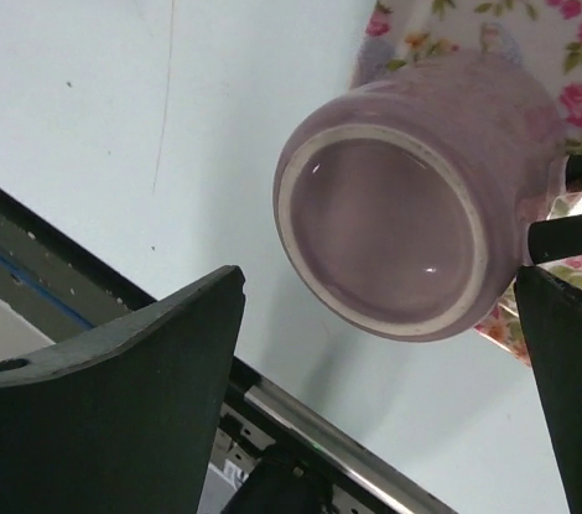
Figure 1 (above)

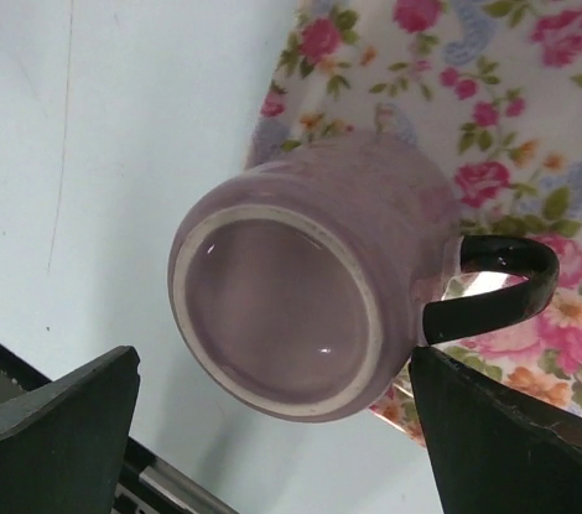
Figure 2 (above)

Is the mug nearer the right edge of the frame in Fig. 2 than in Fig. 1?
No
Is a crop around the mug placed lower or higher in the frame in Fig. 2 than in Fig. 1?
Lower
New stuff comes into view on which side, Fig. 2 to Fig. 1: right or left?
Left
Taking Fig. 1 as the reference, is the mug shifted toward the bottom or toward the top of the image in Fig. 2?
Toward the bottom
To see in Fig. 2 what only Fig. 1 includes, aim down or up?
Down
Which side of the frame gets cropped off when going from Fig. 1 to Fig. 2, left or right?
Left
